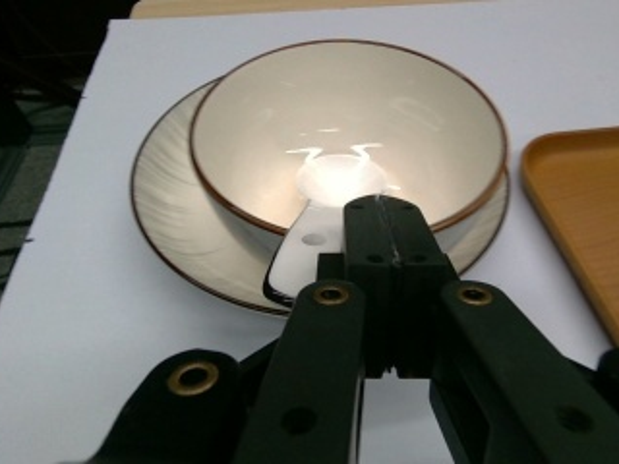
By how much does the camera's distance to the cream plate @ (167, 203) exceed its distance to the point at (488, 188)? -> About 7.8 centimeters.
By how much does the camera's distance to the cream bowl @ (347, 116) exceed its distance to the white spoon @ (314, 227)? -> About 7.9 centimeters.
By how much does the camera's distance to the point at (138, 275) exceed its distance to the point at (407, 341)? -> About 11.9 centimeters.
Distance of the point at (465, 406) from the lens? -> About 7.0 centimeters from the camera.
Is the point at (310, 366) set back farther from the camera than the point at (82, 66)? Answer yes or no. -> No.
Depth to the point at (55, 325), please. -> Close to 18.6 centimeters.
